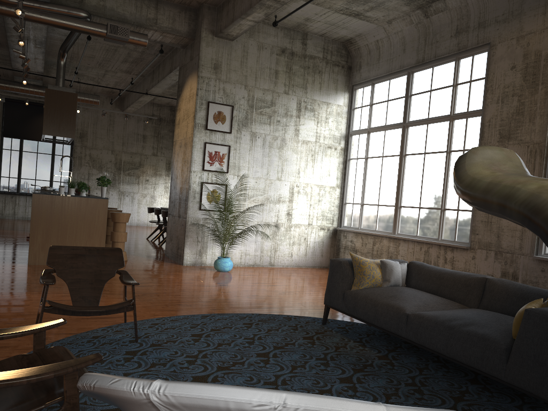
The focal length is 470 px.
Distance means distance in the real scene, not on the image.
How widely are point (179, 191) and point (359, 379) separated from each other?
715cm

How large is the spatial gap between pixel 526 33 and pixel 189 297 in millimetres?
6393

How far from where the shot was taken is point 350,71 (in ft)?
36.6

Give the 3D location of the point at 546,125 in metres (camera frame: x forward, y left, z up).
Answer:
(6.83, -3.92, 1.37)

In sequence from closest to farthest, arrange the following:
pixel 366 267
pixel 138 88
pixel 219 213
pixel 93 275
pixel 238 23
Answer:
pixel 93 275 → pixel 366 267 → pixel 238 23 → pixel 219 213 → pixel 138 88

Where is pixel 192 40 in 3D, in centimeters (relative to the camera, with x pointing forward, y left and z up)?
(989, 170, 376)

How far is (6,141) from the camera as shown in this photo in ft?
58.4

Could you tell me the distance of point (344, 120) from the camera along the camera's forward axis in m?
11.2

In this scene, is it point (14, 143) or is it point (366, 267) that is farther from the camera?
point (14, 143)

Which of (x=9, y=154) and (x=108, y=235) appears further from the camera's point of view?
(x=9, y=154)

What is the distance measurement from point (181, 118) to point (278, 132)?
7.05 ft

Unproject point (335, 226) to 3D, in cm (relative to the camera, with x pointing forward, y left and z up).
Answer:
(1129, -147, -13)

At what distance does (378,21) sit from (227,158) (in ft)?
13.6

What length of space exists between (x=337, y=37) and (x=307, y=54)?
0.81 meters

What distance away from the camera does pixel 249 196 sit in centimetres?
1022

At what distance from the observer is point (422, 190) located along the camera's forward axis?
29.6 ft

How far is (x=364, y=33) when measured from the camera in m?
10.3

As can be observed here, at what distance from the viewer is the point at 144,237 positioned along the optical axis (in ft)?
49.2

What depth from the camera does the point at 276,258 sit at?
10.6 metres

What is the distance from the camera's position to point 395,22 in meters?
9.55

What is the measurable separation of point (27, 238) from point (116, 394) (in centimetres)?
1244

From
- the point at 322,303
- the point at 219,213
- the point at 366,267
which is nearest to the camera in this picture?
the point at 366,267
